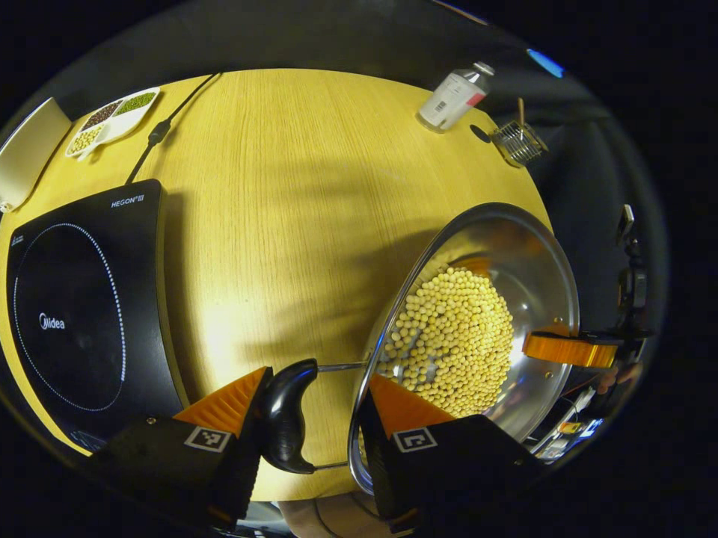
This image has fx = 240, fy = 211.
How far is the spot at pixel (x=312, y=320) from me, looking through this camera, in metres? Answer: Approximately 0.199 m
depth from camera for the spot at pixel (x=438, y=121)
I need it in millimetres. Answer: Approximately 286 mm
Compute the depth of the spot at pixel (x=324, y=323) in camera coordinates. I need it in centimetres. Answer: Approximately 20.3 cm
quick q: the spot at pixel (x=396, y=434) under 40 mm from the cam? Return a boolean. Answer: False
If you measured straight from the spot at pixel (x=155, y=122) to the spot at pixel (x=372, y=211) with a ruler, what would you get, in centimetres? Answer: Approximately 31.8 cm
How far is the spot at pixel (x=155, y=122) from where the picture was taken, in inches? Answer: Approximately 6.5 in
